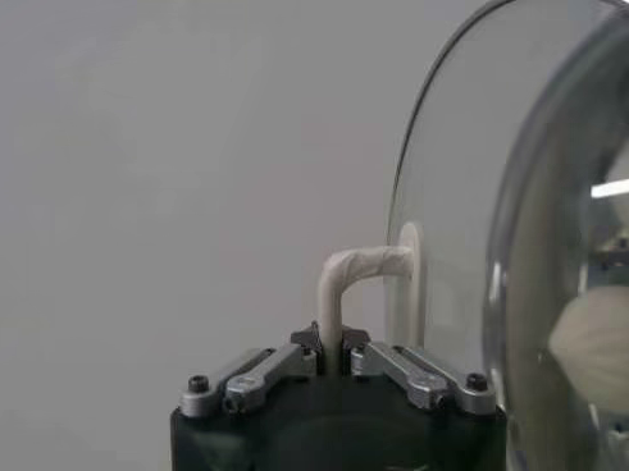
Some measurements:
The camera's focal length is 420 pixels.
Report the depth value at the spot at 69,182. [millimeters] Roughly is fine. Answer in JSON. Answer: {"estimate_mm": 497}
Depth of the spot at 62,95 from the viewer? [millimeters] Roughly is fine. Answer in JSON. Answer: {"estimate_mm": 505}
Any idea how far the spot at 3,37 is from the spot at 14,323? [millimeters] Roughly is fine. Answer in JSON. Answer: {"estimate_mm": 355}
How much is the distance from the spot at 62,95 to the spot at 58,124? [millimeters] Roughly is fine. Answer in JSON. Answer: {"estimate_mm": 37}
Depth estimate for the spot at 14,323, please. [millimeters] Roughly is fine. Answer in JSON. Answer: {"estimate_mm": 487}
